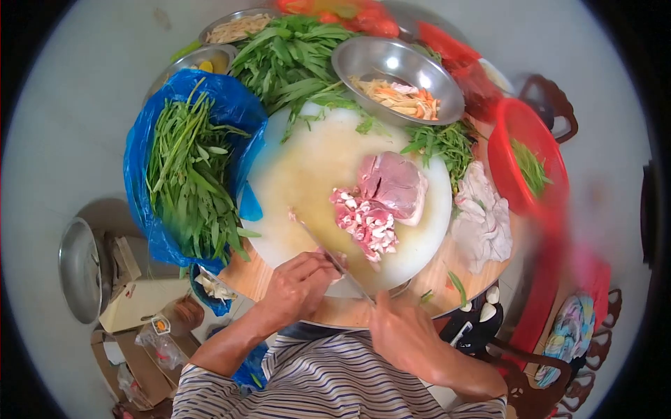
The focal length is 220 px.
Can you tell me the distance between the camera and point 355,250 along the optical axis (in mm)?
358

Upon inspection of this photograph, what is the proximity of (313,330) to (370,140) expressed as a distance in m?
0.432

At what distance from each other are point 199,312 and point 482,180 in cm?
134.5

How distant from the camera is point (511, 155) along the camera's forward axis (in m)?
0.326

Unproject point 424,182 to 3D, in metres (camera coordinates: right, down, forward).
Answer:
(0.178, -0.059, 0.371)

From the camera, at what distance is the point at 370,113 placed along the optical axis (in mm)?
403

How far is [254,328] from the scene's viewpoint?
29.8cm

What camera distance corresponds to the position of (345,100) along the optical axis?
1.388 feet

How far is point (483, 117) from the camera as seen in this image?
0.486 m

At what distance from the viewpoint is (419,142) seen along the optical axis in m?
0.398

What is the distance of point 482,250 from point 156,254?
623mm

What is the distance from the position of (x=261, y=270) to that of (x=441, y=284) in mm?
364

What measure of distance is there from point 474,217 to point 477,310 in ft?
1.953

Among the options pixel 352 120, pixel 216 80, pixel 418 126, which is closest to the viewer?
pixel 216 80

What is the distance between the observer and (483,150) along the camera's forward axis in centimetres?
46.4

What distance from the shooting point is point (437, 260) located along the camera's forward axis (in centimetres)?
39.5

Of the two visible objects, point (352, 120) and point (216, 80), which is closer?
point (216, 80)

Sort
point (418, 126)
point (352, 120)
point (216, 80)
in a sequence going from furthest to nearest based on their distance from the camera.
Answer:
point (352, 120) > point (418, 126) > point (216, 80)

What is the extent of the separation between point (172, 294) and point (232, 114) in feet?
5.225

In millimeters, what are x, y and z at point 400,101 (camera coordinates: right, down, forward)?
(153, -238, 394)

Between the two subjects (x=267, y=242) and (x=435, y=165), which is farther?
(x=435, y=165)

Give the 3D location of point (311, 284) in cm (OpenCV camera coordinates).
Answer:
(-2.4, 9.6, 28.4)

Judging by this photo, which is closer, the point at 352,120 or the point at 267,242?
the point at 267,242
